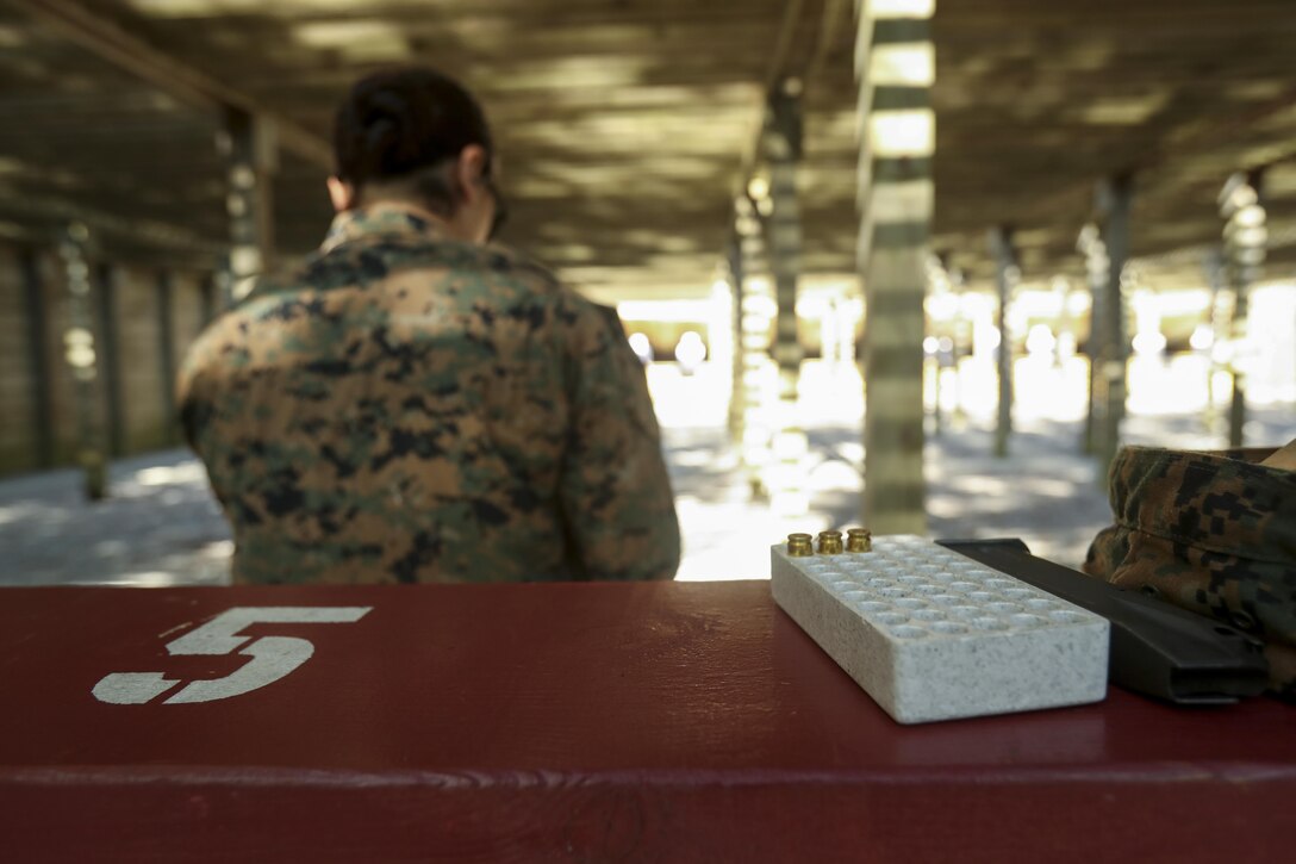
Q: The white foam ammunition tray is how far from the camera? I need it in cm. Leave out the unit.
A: 31.1
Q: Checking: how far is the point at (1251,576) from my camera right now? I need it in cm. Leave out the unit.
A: 32.4
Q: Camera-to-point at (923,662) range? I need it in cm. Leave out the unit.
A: 30.5
